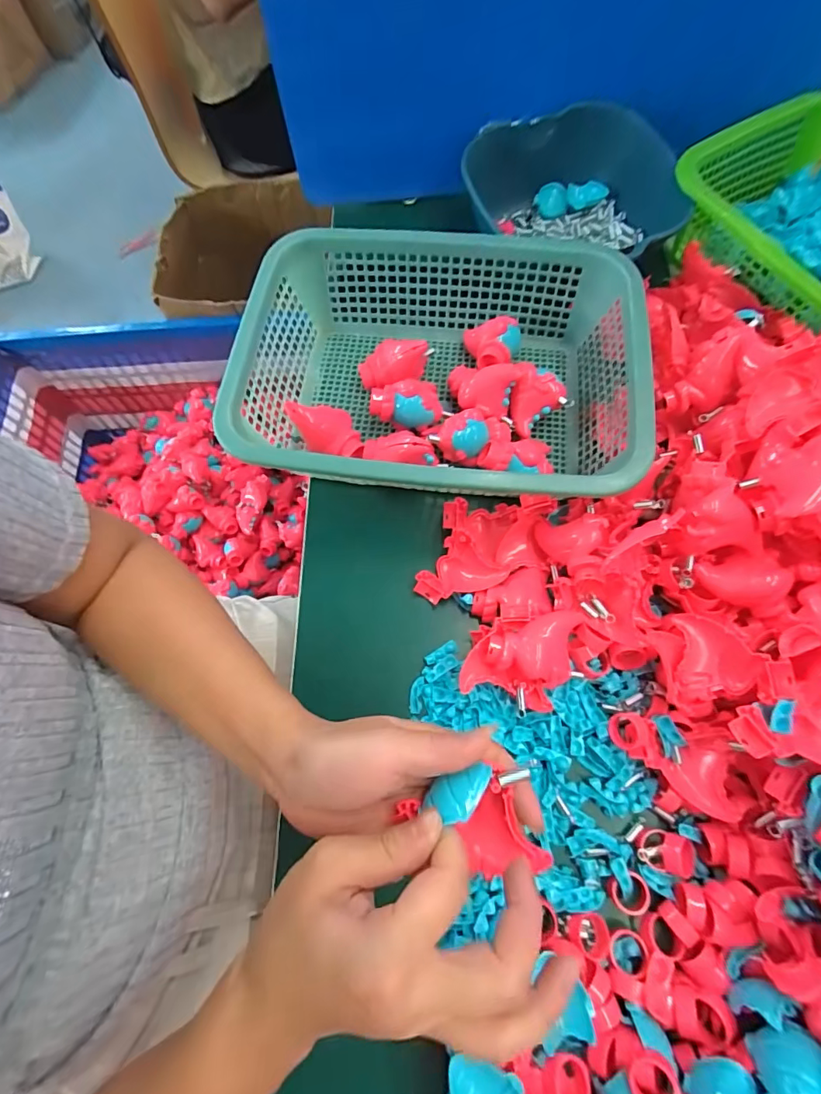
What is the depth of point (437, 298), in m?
0.388
